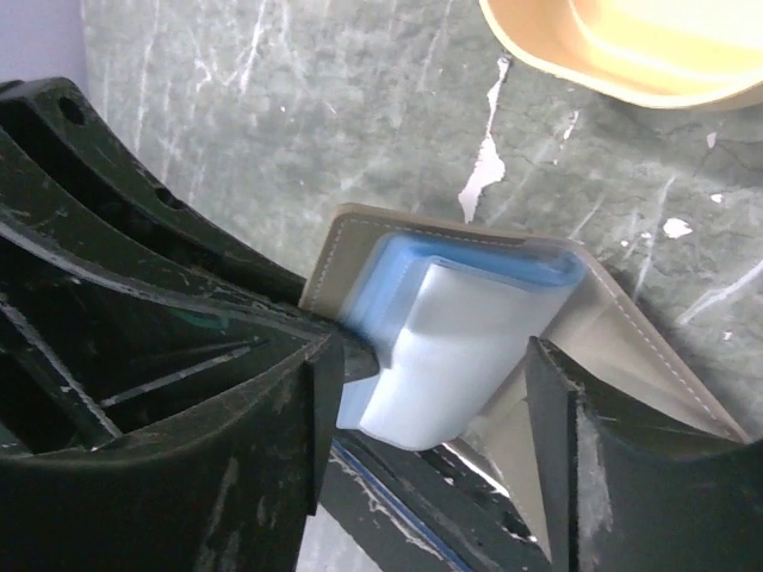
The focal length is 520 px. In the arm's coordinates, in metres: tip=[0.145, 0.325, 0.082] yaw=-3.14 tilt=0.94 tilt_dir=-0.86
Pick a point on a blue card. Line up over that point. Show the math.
Blue card: pixel (464, 298)
Going straight down, the gripper lands at: (489, 328)
Error right in the image: about -0.003 m
Error up in the image: about 0.011 m
Image right, in the arm's axes = (cos(yaw), sin(yaw)) = (cos(-3.14), sin(-3.14)) = (-1.000, -0.002)
Image up, in the arm's axes = (-sin(yaw), cos(yaw)) = (0.002, -1.000)
Move = error right * image right + error up * image up = -0.003 * (-1.000, -0.002) + 0.011 * (0.002, -1.000) = (0.003, -0.011) m
Target = tip + move = (0.145, 0.325) + (0.003, -0.011) = (0.148, 0.314) m
Length of the move = sqrt(0.003^2 + (-0.011)^2) = 0.011 m
Lined up to begin with (within 0.02 m)? 0.011 < 0.02, so yes
